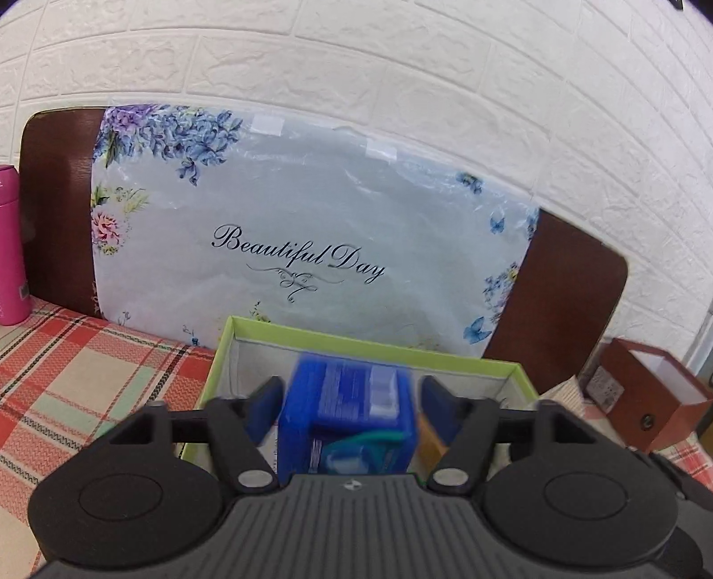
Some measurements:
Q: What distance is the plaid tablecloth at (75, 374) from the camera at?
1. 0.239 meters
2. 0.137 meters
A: 1
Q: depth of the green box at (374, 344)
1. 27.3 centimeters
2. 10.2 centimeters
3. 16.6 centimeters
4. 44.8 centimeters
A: 1
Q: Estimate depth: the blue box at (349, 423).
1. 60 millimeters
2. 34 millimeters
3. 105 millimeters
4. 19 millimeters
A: 3
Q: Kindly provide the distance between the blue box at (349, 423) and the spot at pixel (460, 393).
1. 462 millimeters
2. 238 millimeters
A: 2
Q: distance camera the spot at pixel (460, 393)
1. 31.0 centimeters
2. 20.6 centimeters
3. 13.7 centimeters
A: 1
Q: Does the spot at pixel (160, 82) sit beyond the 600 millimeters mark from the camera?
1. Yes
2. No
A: 2
